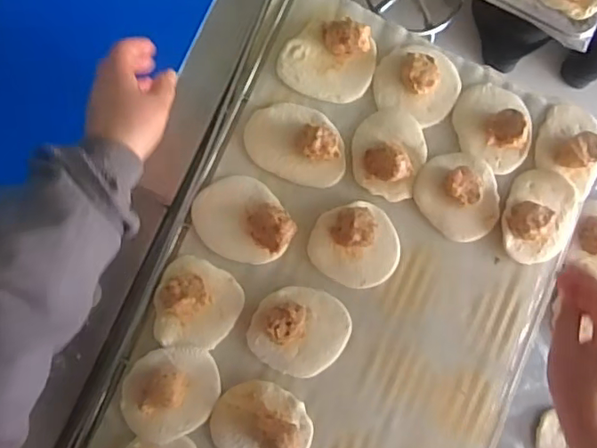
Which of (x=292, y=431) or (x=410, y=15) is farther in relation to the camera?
(x=410, y=15)

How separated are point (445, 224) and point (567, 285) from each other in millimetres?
132

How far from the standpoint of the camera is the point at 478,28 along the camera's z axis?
1583mm

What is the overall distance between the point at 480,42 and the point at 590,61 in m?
0.280

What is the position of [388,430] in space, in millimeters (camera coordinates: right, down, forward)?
(93, 214, 587)

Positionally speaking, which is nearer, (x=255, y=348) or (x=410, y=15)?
(x=255, y=348)

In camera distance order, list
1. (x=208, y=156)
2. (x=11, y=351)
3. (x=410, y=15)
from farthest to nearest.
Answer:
1. (x=410, y=15)
2. (x=208, y=156)
3. (x=11, y=351)

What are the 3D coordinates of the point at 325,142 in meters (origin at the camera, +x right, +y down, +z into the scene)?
(0.027, -0.082, 0.567)

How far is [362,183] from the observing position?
23.67 inches

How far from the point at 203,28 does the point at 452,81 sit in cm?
28.0

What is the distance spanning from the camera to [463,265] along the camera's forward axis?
62.1 centimetres

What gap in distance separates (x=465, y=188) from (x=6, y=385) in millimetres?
460

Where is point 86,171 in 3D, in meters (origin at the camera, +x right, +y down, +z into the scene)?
(-0.151, -0.037, 0.392)

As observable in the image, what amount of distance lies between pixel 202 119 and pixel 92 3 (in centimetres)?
16.8

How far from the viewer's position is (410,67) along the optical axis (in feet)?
1.958

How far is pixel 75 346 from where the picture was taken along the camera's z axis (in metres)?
0.564

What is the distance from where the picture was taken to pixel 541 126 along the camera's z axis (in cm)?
64.6

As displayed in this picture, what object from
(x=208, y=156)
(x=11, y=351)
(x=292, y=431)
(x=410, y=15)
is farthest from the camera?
(x=410, y=15)

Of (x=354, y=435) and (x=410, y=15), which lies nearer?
(x=354, y=435)

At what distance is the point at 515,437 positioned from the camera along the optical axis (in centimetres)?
66.3

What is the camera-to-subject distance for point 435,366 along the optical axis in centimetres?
60.3

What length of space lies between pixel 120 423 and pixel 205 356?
101 millimetres

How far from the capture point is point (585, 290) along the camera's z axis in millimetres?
535
